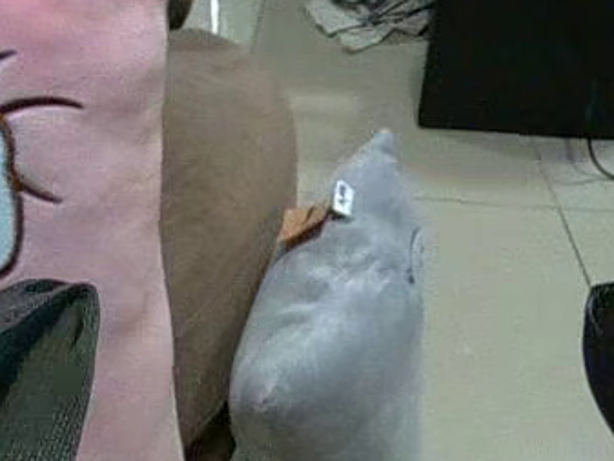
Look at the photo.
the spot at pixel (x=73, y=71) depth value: 21 cm
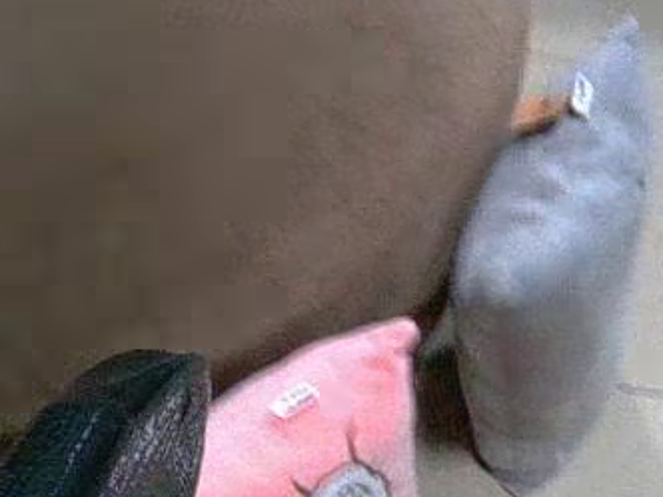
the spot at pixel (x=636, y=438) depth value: 81 cm
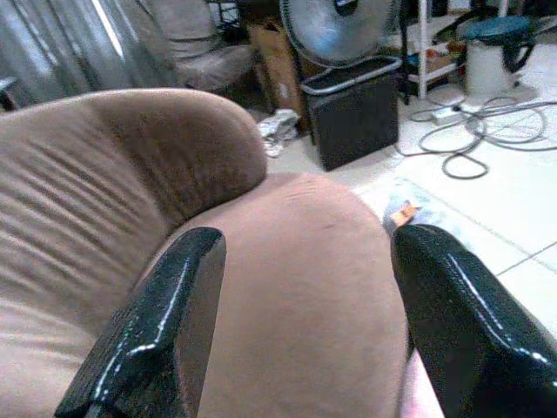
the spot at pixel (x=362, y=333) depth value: 52 cm
